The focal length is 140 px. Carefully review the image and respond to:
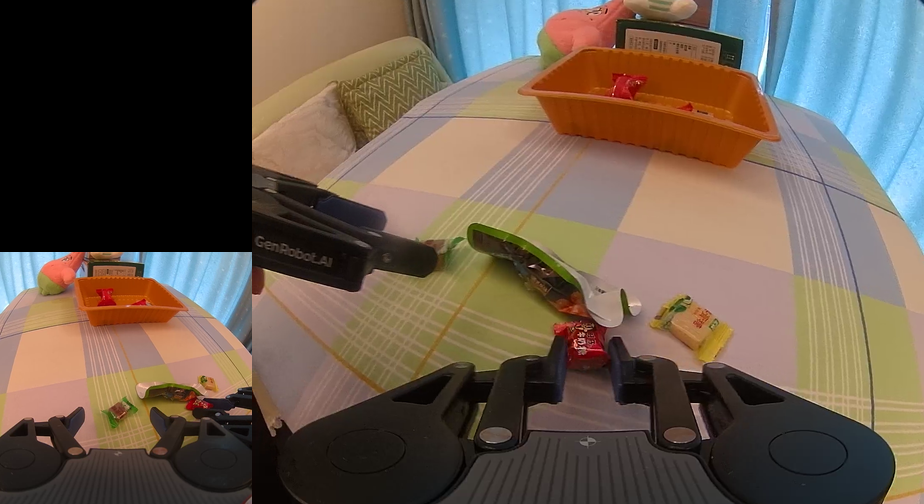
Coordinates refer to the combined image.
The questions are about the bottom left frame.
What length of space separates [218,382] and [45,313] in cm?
46.4

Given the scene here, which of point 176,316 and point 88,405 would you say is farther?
point 176,316

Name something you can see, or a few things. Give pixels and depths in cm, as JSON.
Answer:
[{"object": "pink plush toy", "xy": [57, 275], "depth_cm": 36.3}, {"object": "green box", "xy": [115, 270], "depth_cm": 38.7}, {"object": "checked tablecloth", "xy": [47, 360], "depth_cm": 23.5}]

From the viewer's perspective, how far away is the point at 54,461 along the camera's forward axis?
0.049 meters

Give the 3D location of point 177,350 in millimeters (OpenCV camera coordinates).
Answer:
(116, -60, 303)

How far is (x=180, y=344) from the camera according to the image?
31.7 cm

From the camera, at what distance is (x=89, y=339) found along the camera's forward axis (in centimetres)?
28.5

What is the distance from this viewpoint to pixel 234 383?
0.879ft

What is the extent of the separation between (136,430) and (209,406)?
0.118 m

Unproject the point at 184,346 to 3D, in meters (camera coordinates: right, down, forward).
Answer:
(0.137, -0.072, 0.316)

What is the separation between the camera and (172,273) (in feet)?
2.180

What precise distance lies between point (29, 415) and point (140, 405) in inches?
6.44

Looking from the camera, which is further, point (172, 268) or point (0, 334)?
point (172, 268)

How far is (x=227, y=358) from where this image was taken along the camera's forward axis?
1.056ft

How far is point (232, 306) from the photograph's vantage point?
76.0 cm

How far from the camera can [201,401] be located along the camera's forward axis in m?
0.205

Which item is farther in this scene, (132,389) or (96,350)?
(96,350)

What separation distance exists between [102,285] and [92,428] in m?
0.408
